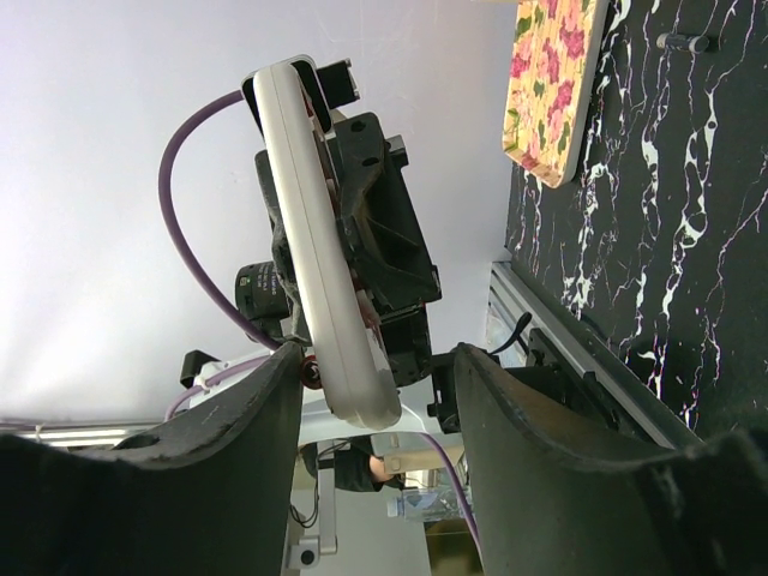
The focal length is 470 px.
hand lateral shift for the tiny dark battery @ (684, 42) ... Right by 19.8 centimeters
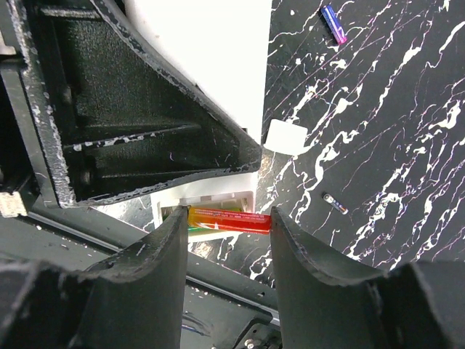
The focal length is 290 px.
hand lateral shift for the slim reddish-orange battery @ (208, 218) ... Left by 1.2 centimeters
